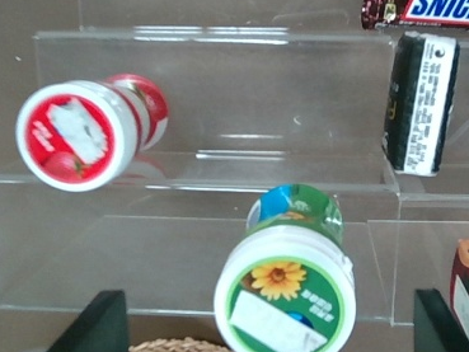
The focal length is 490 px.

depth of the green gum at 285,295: 18.8 centimetres
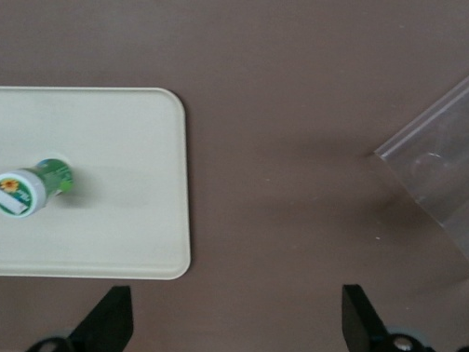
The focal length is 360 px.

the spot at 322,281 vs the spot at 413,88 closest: the spot at 413,88
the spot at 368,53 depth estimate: 42.5 centimetres
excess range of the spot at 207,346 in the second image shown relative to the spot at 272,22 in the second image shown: 13.4 centimetres
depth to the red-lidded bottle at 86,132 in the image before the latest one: 25.0 centimetres
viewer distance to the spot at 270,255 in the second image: 51.1 centimetres
